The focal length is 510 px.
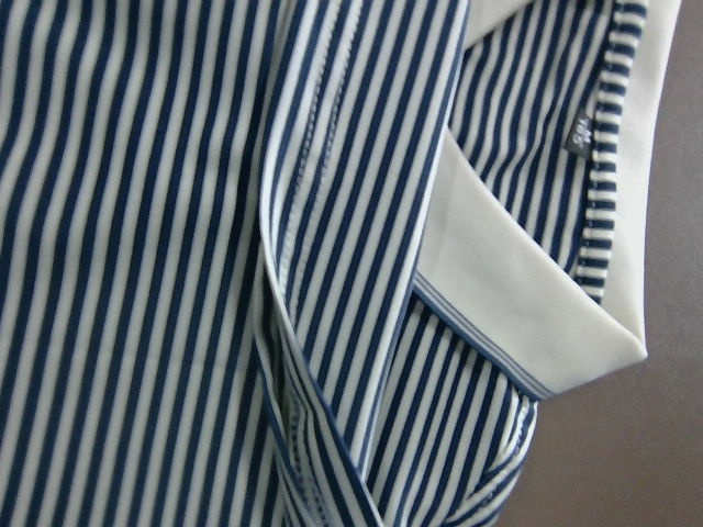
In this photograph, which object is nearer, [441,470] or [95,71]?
[95,71]

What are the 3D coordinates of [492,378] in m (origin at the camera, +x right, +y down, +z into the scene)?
(0.047, 0.039, 0.170)

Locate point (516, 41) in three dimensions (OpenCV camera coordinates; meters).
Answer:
(0.056, -0.076, 0.175)

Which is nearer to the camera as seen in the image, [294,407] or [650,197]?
[294,407]

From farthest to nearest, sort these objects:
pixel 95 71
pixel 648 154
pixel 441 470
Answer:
pixel 648 154
pixel 441 470
pixel 95 71

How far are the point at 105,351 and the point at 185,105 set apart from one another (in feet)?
0.240

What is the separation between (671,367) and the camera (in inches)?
7.84

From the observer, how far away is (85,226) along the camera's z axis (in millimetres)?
139

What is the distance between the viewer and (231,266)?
0.149 meters

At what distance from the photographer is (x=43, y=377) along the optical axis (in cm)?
13.8

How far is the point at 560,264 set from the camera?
0.581ft

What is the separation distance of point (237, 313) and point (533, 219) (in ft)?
0.348

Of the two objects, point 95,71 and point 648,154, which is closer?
point 95,71

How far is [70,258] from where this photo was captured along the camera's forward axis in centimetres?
13.9

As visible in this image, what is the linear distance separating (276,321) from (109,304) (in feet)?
0.152

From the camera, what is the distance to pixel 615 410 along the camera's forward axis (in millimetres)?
192

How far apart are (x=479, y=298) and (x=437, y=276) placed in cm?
1.6

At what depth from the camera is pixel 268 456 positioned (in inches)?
5.97

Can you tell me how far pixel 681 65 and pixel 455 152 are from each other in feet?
0.355

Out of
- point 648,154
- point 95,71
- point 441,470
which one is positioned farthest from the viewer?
point 648,154

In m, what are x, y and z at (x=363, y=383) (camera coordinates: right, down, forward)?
(0.003, 0.036, 0.152)

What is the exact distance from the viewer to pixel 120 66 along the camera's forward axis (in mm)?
141
